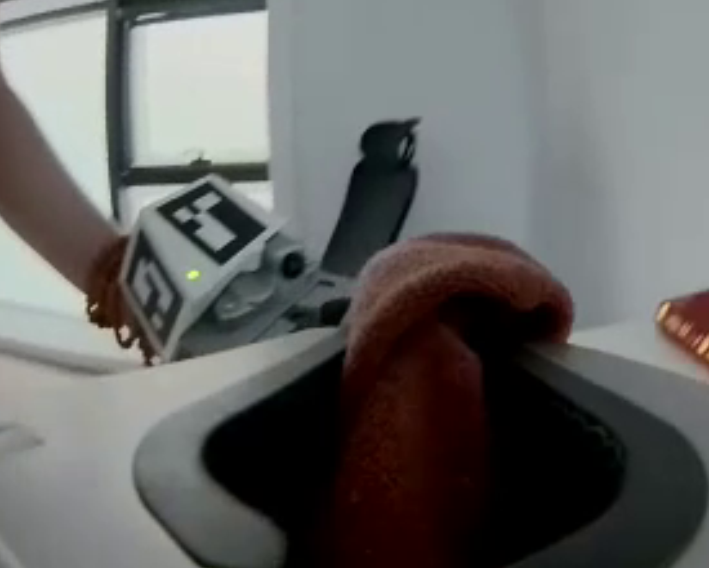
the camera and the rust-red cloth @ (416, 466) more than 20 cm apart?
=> No
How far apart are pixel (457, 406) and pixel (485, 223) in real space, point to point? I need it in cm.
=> 158.5 cm
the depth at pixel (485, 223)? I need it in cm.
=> 156.7 cm
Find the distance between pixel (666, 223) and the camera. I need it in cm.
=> 65.6 cm
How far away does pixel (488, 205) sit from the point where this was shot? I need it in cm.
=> 153.3 cm
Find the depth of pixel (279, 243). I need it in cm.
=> 25.1 cm
